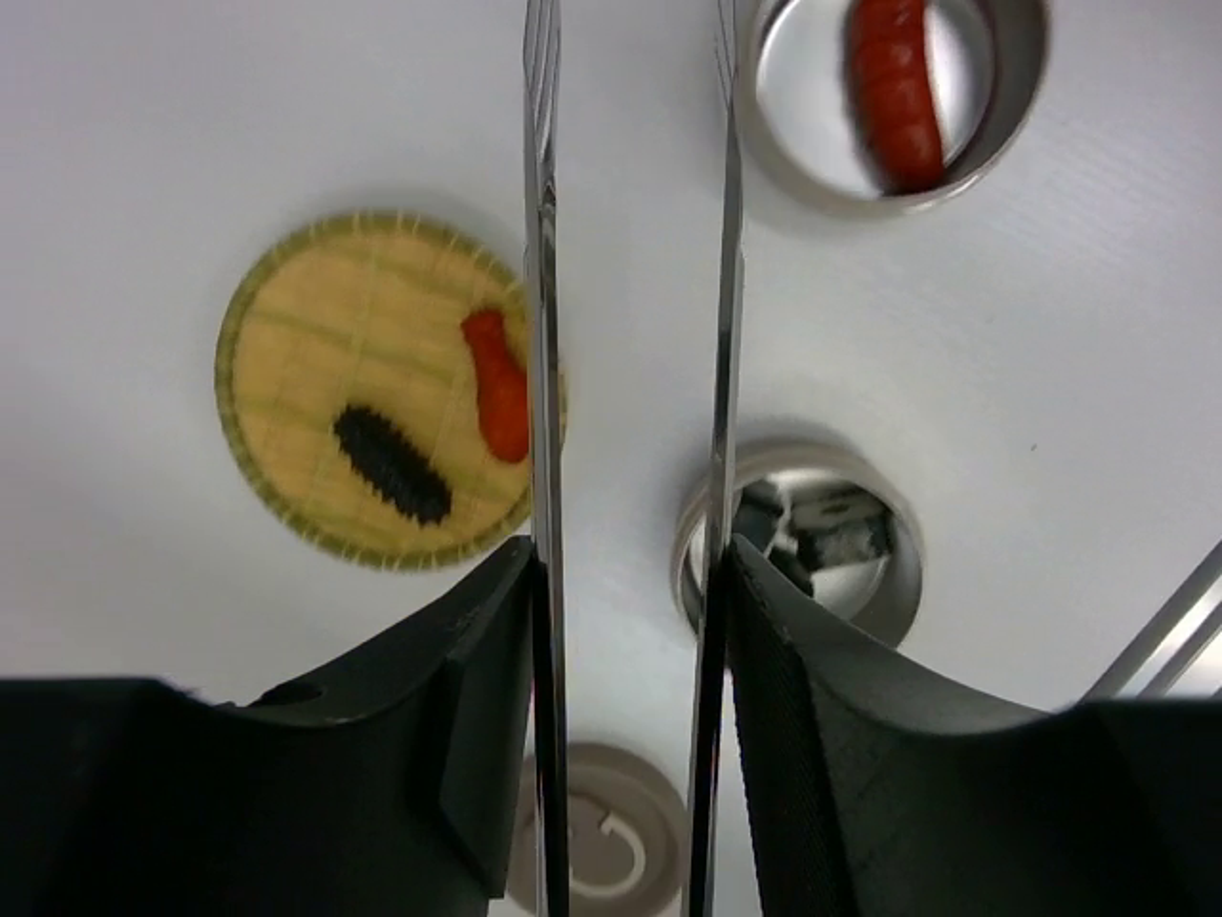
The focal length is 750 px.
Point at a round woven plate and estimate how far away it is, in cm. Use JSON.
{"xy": [346, 316], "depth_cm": 36.8}
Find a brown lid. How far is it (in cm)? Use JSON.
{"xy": [625, 810], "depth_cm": 41.5}
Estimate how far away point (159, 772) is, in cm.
3.8
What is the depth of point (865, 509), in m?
0.333
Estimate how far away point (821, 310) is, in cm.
35.5
